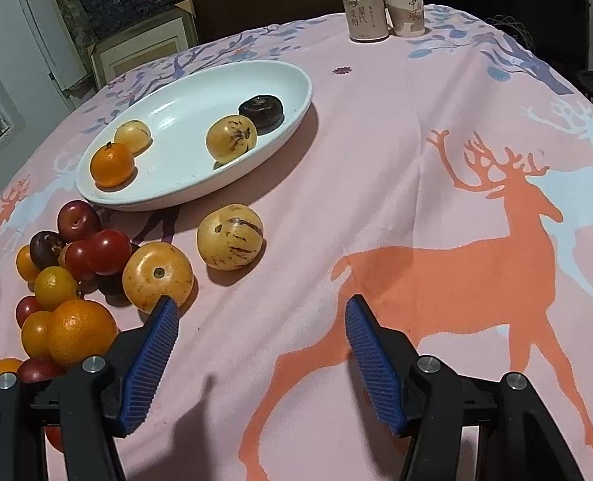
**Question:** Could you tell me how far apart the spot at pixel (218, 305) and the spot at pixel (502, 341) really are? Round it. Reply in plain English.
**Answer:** They're about 16 centimeters apart.

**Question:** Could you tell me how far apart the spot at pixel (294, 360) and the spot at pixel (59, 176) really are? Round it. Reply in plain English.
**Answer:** They're about 41 centimeters apart.

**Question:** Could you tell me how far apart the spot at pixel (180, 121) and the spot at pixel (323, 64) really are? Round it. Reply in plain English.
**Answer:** They're about 21 centimeters apart.

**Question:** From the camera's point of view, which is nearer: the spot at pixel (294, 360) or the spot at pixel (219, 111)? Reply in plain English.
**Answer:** Going with the spot at pixel (294, 360).

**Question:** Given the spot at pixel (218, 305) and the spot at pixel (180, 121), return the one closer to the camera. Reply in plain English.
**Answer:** The spot at pixel (218, 305) is closer.

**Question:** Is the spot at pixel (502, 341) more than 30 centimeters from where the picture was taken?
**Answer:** no

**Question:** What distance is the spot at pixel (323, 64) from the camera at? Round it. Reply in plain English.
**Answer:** It's 39 centimeters away.

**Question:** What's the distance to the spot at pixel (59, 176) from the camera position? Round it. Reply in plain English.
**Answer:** Depth: 35 centimeters.

